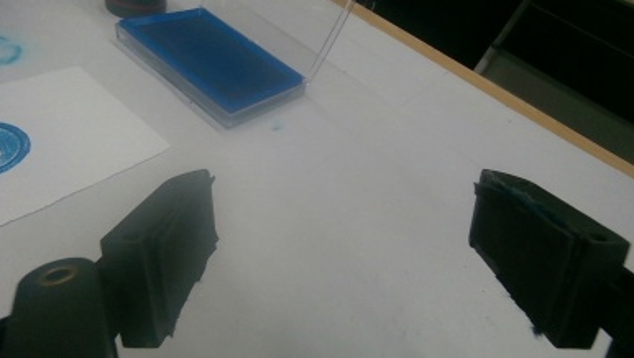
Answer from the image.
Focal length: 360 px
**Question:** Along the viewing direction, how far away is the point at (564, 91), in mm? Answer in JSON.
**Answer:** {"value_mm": 1494}

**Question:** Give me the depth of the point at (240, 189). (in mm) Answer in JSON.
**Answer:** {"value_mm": 221}

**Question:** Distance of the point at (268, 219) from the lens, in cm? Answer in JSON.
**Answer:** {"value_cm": 21}

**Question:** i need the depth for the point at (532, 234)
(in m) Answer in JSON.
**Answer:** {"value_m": 0.08}

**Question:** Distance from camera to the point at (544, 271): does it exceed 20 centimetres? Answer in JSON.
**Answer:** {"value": false}

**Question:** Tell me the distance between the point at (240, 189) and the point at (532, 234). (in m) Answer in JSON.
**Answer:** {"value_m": 0.17}

